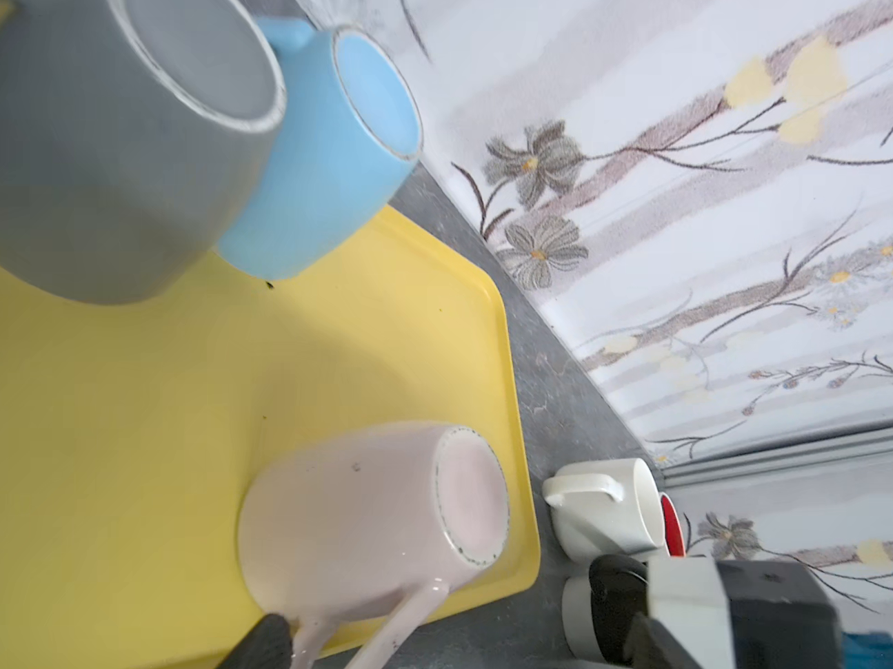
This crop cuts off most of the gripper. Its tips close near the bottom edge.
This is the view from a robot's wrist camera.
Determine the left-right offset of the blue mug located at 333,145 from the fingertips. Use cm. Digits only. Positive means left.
5.2
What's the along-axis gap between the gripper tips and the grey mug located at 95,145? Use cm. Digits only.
8.1
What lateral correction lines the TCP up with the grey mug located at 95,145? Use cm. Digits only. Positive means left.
10.1
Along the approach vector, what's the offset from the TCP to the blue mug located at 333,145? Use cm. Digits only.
15.0
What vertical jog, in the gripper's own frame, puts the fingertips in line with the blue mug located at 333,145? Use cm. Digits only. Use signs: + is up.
8.1
